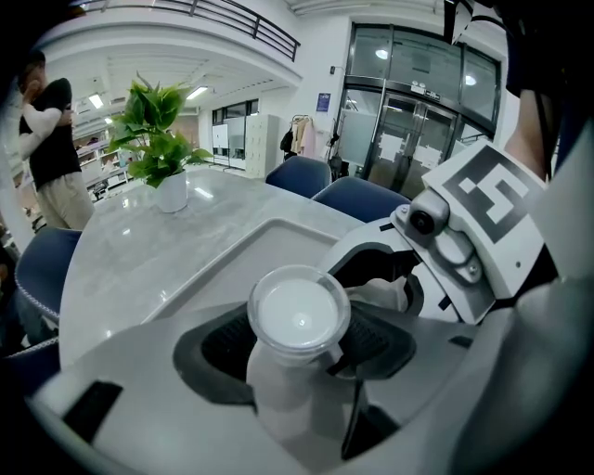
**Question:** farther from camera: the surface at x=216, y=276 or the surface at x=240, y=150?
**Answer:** The surface at x=240, y=150

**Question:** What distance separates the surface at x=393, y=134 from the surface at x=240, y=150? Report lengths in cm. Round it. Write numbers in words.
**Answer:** Four hundred sixty-one centimetres

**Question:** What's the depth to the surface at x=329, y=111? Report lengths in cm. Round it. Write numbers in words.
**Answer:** Two hundred fifty-four centimetres

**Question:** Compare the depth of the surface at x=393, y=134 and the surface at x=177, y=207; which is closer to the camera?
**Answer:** The surface at x=177, y=207

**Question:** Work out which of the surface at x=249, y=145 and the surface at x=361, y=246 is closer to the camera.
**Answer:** The surface at x=361, y=246

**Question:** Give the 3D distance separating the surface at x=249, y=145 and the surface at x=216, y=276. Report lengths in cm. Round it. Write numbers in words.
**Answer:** Four hundred fifty-six centimetres

